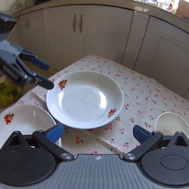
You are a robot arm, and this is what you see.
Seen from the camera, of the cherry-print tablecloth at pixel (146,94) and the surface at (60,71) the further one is the surface at (60,71).
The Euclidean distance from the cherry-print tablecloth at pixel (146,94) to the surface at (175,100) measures 5 in.
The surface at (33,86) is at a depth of 42 in.
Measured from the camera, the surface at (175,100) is 12 in away.
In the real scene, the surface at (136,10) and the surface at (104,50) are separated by 13 in, point to point.
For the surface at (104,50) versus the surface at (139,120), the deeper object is the surface at (104,50).
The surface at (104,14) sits 20 in from the camera.
